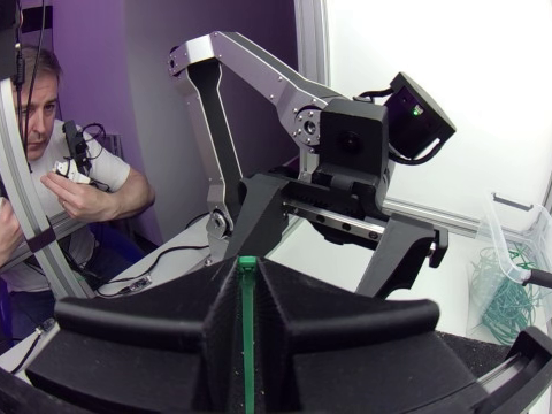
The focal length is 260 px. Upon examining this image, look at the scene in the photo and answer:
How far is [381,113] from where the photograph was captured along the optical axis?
0.15 meters

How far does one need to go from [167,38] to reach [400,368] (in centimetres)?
158.8

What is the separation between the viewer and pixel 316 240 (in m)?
0.59

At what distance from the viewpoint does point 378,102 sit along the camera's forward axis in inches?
23.48

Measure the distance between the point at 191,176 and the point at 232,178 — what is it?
4.230ft

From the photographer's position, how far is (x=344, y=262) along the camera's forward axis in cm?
52.1

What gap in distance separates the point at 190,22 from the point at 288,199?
1583 millimetres

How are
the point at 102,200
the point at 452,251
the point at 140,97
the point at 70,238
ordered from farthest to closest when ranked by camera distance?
the point at 140,97 → the point at 70,238 → the point at 452,251 → the point at 102,200

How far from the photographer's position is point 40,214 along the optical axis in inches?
6.64

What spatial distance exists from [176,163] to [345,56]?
1215mm

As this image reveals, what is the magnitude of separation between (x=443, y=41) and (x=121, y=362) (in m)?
0.72

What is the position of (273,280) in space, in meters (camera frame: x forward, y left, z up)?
(0.074, 0.001, -0.021)

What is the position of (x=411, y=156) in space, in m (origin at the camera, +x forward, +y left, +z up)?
(0.220, -0.128, 0.045)

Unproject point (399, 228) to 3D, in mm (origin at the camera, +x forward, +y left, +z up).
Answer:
(135, -69, -12)

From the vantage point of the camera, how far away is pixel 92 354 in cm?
2.9

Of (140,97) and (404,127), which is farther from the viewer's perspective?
(140,97)

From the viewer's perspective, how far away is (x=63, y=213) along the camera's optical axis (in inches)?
20.63

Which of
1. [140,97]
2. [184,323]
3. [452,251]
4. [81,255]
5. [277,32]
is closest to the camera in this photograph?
[184,323]

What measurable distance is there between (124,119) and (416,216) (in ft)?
4.62

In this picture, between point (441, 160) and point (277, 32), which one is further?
point (277, 32)

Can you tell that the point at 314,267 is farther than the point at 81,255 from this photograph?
No

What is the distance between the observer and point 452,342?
1.008 feet

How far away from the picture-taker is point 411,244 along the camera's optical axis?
129 mm
